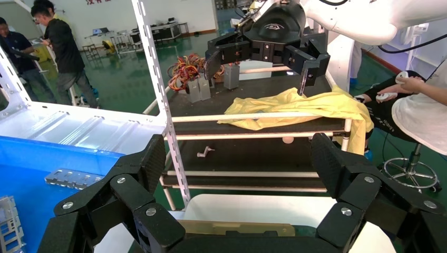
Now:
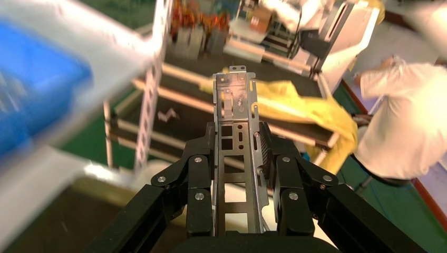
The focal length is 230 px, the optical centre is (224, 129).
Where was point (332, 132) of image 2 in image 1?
[344, 118]
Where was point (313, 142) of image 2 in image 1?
[330, 133]
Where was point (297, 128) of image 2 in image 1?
[311, 126]
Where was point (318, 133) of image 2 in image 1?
[331, 123]
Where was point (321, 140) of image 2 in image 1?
[338, 129]
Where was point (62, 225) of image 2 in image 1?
out of view
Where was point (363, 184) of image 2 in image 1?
[416, 152]
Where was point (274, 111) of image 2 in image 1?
[284, 120]
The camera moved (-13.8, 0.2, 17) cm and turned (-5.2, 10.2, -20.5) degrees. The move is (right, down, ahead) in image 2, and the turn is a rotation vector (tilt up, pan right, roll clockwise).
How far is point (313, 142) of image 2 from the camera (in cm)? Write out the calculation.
Match in image 1: (330, 133)
Lens distortion: small
Corrected for the turn = (330, 133) rotated by (5.2, -10.2, 20.5) degrees = (280, 140)
Shift in x = 280 - 313 = -33 px
Pixels from centre = 280 - 224 = 56 px
Depth = (focal length * move right - pixels from centre * move ahead) / shift = (230 * (-13.8) - 56 * 17) / (-33) = (-3174 - 952) / (-33) = -4126 / (-33) = 125.0 cm
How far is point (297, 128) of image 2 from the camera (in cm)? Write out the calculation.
Match in image 1: (311, 126)
Lens distortion: small
Corrected for the turn = (311, 126) rotated by (5.2, -10.2, 20.5) degrees = (267, 128)
Shift in x = 267 - 297 = -30 px
Pixels from centre = 267 - 224 = 43 px
Depth = (focal length * move right - pixels from centre * move ahead) / shift = (230 * (-13.8) - 43 * 17) / (-30) = (-3174 - 731) / (-30) = -3905 / (-30) = 130.2 cm
